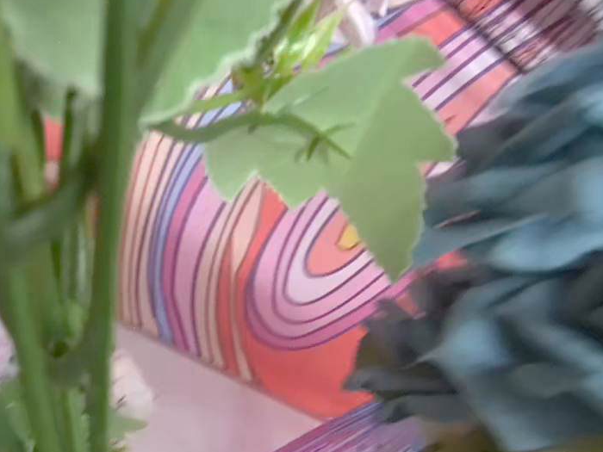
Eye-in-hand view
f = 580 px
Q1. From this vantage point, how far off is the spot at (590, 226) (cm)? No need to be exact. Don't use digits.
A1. fourteen centimetres

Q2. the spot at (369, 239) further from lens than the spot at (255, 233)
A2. no

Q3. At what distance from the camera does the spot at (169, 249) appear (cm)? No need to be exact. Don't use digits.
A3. sixty centimetres

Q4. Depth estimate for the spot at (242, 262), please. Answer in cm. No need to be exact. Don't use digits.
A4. sixty-three centimetres

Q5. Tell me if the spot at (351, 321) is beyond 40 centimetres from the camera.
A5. yes

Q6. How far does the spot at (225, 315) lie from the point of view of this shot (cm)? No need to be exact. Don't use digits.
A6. sixty-six centimetres

